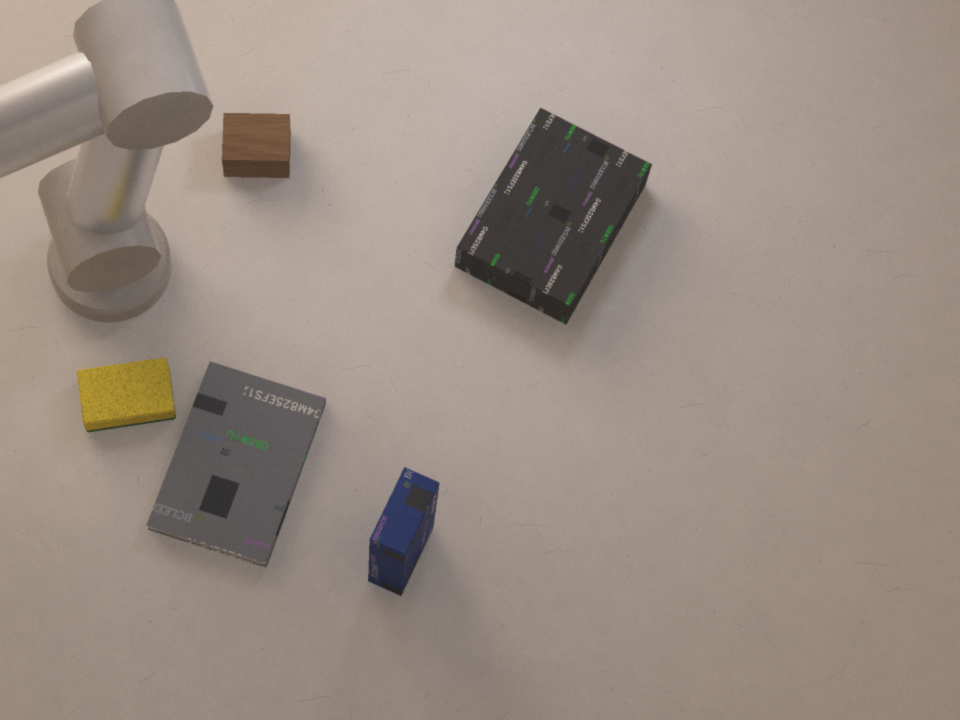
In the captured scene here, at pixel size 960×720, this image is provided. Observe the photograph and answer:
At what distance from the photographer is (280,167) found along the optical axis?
2480 millimetres

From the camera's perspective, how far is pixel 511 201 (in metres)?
2.449

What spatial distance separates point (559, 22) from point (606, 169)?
0.243m

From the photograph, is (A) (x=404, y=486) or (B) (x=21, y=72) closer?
(A) (x=404, y=486)

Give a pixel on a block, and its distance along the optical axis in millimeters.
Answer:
[256, 145], 2468 millimeters

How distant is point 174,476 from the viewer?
7.711 feet

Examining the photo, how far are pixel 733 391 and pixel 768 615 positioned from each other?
270mm

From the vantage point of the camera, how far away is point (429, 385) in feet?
7.958

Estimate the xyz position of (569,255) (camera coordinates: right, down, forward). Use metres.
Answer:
(0.105, -0.122, 2.429)

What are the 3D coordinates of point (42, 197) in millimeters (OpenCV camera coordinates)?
(-489, -182, 2326)

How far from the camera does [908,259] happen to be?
8.262 feet

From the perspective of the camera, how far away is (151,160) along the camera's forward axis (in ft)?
7.071

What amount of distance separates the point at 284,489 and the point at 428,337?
25.4cm

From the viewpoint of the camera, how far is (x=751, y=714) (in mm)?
2313

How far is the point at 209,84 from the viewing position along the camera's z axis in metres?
2.545

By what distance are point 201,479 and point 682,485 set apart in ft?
1.807

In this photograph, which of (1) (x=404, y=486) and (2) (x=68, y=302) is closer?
(1) (x=404, y=486)

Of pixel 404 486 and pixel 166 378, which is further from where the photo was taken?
pixel 166 378

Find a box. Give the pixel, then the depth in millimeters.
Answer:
[552, 215], 2445 millimeters
